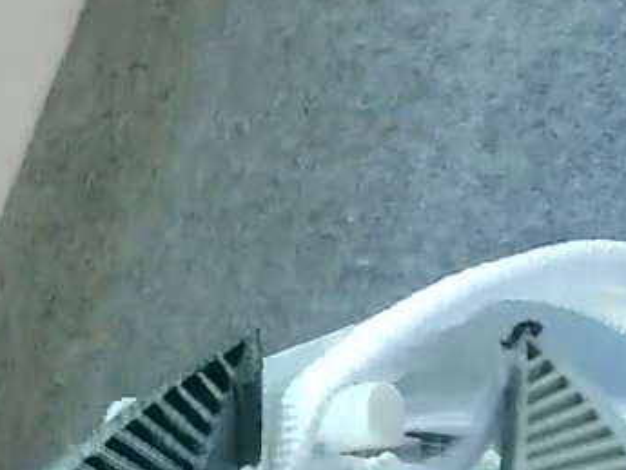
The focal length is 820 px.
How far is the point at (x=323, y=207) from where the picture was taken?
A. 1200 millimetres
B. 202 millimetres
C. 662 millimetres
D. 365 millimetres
D.

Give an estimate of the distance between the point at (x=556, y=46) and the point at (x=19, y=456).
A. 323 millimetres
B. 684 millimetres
A.

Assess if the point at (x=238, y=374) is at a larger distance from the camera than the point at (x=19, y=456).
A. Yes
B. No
B.

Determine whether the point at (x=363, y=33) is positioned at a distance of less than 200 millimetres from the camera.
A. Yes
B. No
B.

